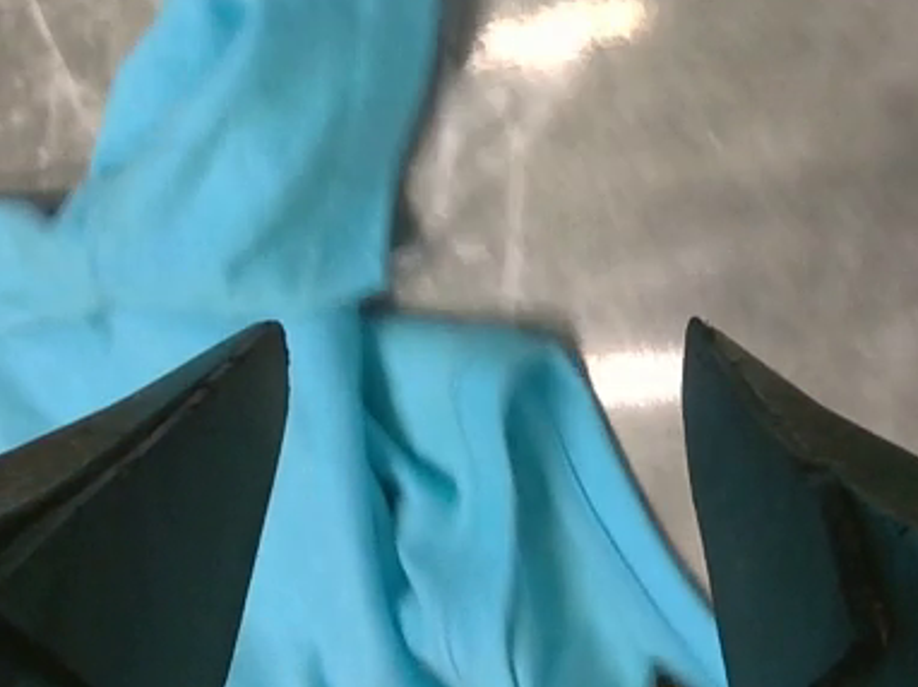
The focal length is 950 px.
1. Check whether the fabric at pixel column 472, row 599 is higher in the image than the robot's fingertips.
no
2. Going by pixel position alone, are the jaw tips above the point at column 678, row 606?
yes
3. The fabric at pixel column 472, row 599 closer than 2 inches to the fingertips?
no
